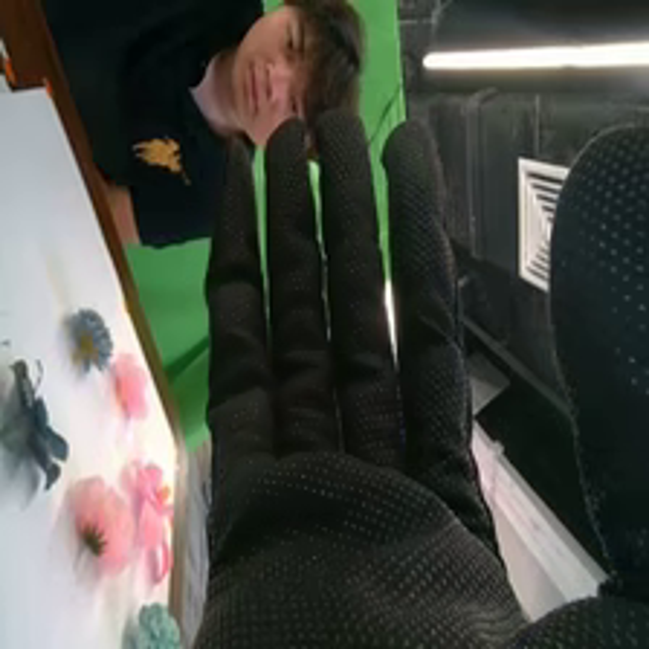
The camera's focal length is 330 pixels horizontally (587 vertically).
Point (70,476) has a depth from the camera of 24 cm.
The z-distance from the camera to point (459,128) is 172 cm.
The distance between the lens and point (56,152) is 32 cm.
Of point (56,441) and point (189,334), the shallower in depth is point (56,441).
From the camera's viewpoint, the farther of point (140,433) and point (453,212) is point (453,212).
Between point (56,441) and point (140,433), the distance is 15 cm.
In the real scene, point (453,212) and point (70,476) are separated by 195 cm, point to point.
